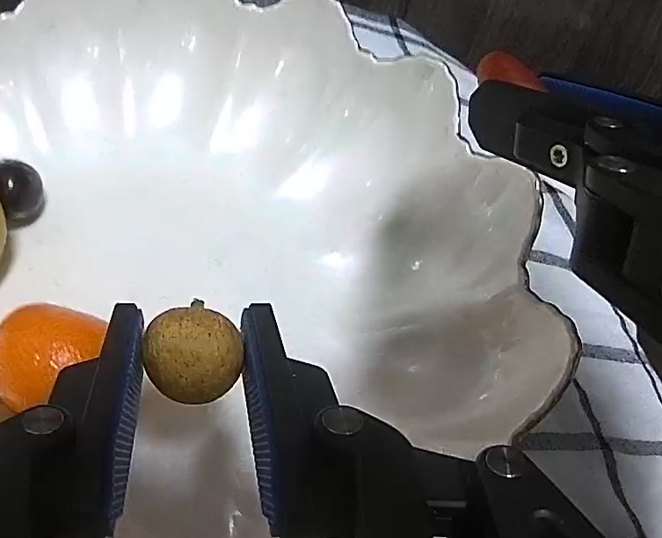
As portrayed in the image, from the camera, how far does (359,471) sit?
0.07 metres

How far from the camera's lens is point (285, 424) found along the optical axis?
0.273ft

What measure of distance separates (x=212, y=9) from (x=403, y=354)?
17.0cm

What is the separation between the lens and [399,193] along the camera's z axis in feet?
0.72

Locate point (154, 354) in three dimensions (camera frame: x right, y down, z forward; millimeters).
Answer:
(-35, 18, 106)

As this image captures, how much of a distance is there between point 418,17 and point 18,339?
37.9 cm

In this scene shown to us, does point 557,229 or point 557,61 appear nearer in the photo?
point 557,229

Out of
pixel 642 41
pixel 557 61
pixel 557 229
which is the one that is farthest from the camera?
pixel 557 61

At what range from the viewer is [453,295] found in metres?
0.20

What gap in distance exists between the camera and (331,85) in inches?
8.95

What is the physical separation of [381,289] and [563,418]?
0.327 feet

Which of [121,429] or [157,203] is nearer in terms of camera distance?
[121,429]

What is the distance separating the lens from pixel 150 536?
0.16 meters

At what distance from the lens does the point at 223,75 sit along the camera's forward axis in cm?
23.1

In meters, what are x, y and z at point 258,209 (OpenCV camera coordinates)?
(-0.031, -0.026, 0.231)

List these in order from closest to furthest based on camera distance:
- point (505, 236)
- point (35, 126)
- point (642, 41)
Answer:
point (505, 236)
point (35, 126)
point (642, 41)

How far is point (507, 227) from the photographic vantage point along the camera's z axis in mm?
186

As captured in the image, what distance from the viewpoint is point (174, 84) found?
0.23m

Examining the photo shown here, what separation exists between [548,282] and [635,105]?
5.47 inches

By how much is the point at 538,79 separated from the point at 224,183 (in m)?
0.14

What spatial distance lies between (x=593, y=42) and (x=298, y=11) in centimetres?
25.6

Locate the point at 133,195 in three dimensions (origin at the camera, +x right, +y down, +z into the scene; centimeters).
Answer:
(-8.5, -3.1, 22.0)

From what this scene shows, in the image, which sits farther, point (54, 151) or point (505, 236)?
point (54, 151)
